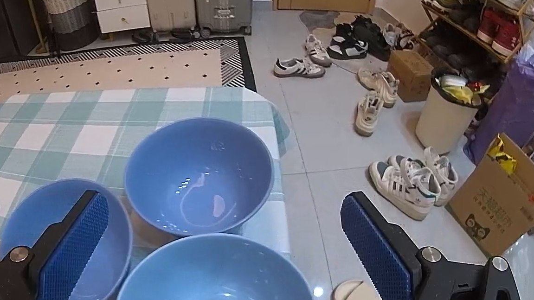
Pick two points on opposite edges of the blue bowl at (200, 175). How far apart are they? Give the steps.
True size ≈ 15.6 cm
Edge pixels: (125, 183), (273, 168)
Size in the image = √((273 − 125)² + (183 − 168)²) = 149 px
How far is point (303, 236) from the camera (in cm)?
72.3
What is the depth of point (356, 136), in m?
0.993
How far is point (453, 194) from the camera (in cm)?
71.6
